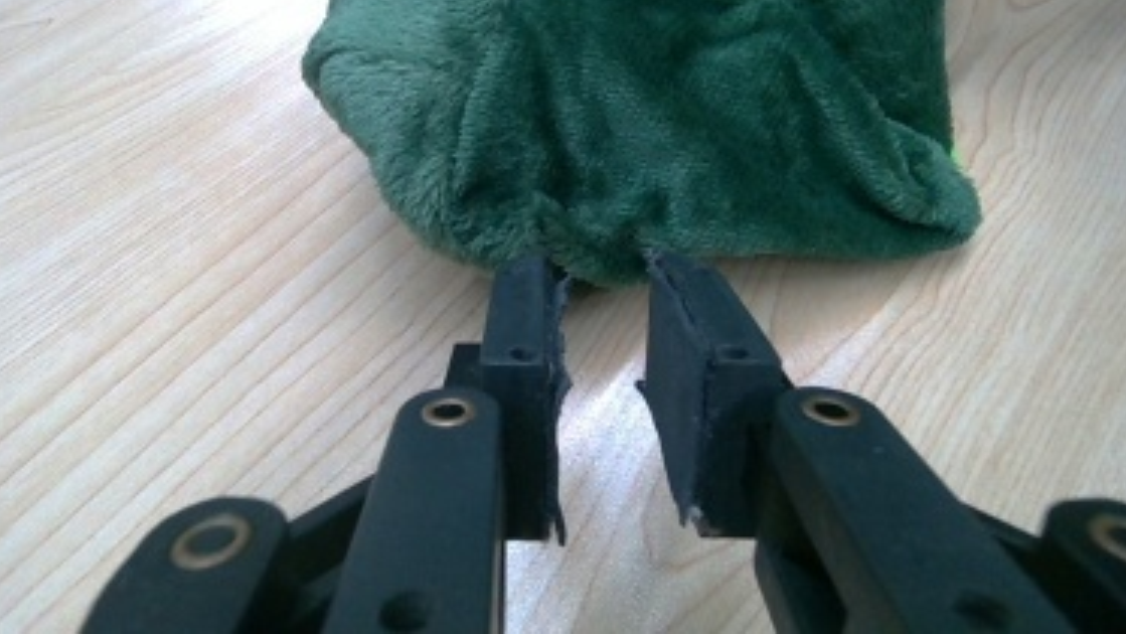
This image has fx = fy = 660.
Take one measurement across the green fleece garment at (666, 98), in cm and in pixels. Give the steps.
True span ≈ 13.8 cm
Edge pixels: (321, 98), (946, 98)
Apparent span = 946 - 321 = 625 px
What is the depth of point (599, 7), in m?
0.128
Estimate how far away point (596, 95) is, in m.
0.128
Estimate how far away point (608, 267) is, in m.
0.123
